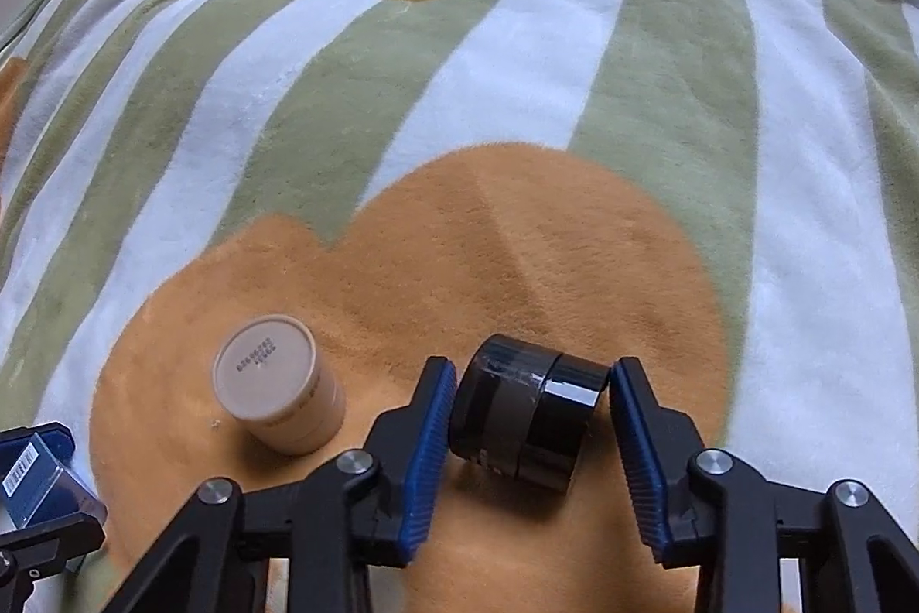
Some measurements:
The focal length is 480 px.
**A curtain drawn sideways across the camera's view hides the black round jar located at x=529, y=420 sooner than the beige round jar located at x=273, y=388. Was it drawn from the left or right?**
right

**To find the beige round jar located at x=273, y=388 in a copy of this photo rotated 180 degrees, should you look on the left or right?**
right

